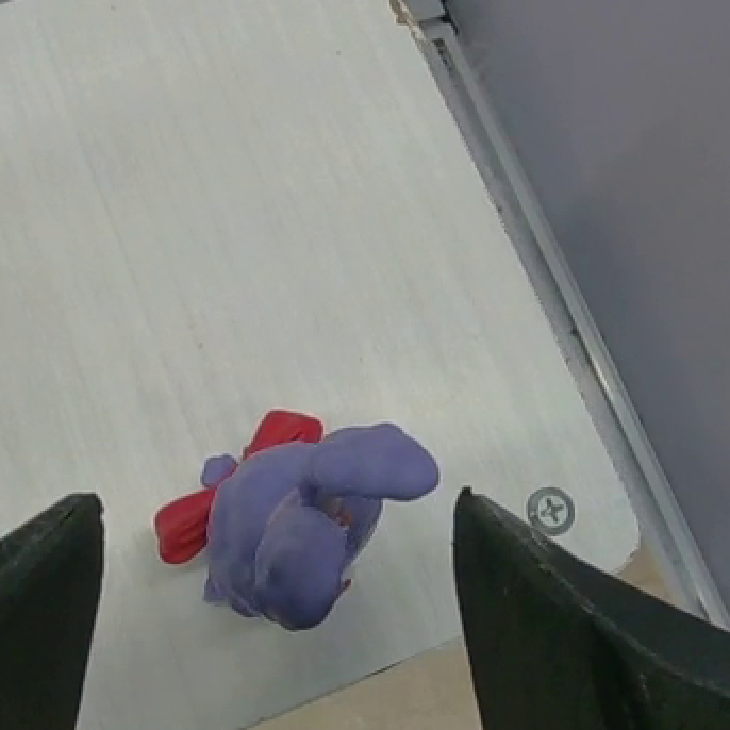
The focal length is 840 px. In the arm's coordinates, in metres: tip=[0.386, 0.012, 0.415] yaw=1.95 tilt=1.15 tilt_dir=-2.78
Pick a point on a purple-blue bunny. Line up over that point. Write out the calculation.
Purple-blue bunny: pixel (281, 520)
Spot straight below the gripper: (275, 505)
Offset right in the image ≈ 0.000 m
Offset up in the image ≈ -0.004 m
Image right, in the arm's axes = (cos(yaw), sin(yaw)) = (cos(1.95), sin(1.95)) = (-0.370, 0.929)
Image up, in the arm's axes = (-sin(yaw), cos(yaw)) = (-0.929, -0.370)
Move = offset right × image right + offset up × image up = 0.000 × (-0.370, 0.929) + (-0.004) × (-0.929, -0.370) = (0.004, 0.001) m
Target = tip + move = (0.386, 0.012) + (0.004, 0.001) = (0.390, 0.013) m
Distance to move = √(0.004² + 0.001²) = 0.004 m
Lined up already (within 0.02 m)? 0.004 < 0.02, so yes
